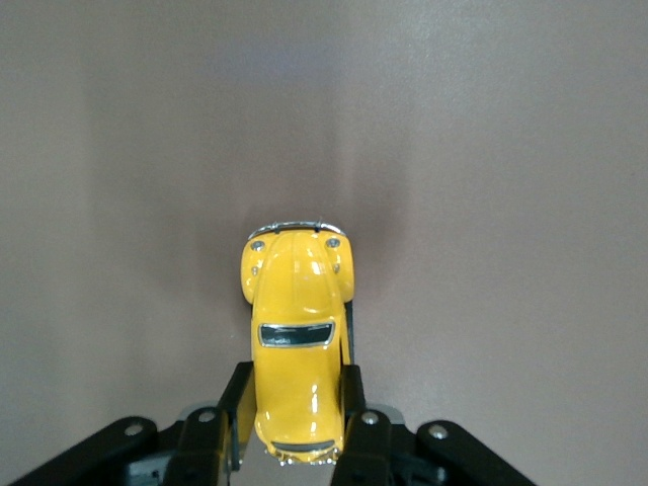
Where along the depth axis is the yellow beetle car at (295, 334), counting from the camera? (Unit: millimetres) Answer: about 145 millimetres
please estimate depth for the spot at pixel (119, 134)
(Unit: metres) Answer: about 0.161 metres
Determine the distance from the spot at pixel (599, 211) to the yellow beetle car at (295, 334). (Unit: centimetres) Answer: about 13.5 centimetres
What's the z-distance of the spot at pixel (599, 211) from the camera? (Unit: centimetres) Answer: about 16.2 centimetres
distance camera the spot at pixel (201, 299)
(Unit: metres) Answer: about 0.172 metres
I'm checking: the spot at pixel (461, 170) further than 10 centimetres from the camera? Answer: yes
